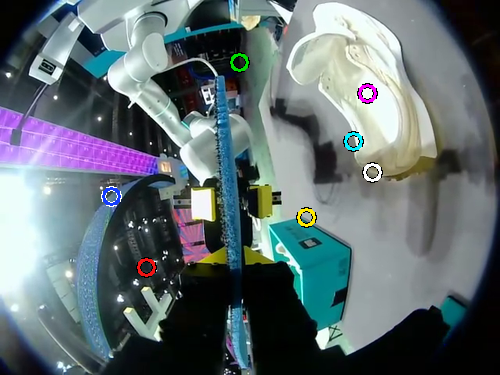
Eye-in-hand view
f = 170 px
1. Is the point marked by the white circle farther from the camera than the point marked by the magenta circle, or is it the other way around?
The point marked by the white circle.
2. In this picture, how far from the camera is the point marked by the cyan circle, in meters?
0.26 metres.
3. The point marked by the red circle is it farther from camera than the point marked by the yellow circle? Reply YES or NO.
YES.
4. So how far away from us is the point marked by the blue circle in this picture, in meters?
3.93 metres.
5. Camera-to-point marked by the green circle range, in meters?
4.15 metres.
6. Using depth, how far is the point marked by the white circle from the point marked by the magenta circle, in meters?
0.15 metres.
